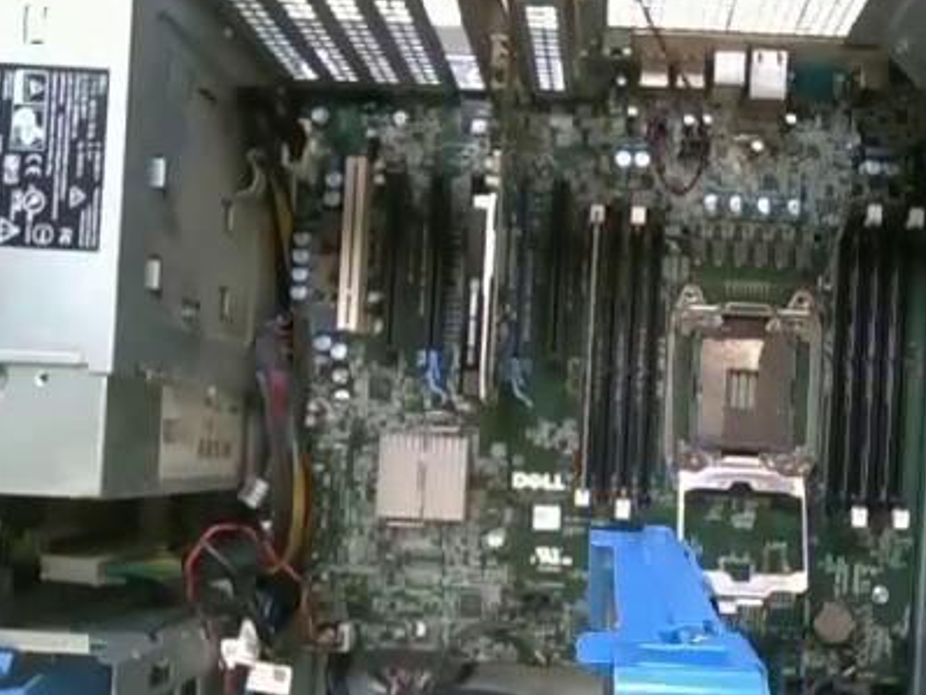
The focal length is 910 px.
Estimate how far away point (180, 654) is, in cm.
37.7
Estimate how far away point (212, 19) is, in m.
0.373
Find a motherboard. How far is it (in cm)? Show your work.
Location: (634, 307)
Endpoints: (308, 376), (920, 376)
Size in the image = 920 - 308 = 612 px
Actual size: about 30.8 cm
Depth = focal length * actual size / size in the image = 910 * 30.8 / 612 = 45.8 cm
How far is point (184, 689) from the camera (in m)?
0.381
